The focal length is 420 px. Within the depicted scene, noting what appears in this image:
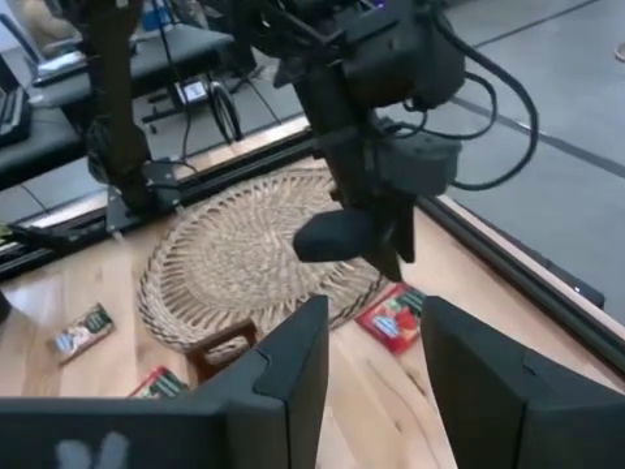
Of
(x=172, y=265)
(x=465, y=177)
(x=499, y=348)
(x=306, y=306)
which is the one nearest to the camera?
(x=499, y=348)

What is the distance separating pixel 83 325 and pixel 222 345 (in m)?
0.248

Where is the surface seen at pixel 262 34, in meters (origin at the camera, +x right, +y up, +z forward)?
(-0.036, 0.145, 0.309)

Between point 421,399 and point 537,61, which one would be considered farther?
point 537,61

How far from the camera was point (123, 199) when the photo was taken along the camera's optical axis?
0.703 m

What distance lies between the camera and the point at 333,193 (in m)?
0.376

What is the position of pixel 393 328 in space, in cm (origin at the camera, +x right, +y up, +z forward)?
(8.3, -9.6, 42.8)

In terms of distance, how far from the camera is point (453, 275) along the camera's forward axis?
47.0 cm

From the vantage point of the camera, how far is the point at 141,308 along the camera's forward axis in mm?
553

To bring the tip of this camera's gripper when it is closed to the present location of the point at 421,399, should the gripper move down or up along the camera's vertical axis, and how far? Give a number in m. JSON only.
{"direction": "down", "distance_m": 0.127}

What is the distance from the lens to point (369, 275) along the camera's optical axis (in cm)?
49.6

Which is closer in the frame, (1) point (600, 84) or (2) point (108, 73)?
(2) point (108, 73)

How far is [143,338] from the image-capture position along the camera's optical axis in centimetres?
51.4

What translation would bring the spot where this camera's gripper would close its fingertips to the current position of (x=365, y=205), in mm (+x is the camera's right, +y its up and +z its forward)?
(28, 44, 246)

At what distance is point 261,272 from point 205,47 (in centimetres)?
74.0

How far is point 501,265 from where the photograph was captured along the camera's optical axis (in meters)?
0.445

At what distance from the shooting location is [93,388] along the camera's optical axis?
1.553ft

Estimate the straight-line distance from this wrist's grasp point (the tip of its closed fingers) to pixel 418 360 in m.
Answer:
0.321

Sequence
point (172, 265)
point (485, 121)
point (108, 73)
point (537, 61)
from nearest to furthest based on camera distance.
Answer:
point (108, 73) → point (172, 265) → point (485, 121) → point (537, 61)

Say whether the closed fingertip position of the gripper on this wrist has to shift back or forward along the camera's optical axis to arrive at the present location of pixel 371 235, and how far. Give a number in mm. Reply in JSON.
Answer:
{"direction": "forward", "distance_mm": 218}

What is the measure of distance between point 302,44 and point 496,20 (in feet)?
13.726

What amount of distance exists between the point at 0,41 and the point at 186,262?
5.178 metres

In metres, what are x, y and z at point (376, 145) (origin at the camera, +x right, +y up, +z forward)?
(0.052, 0.071, 0.336)

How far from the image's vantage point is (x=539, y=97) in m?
2.527

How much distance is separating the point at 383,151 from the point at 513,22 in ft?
13.309

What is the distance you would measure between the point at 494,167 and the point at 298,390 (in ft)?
7.376
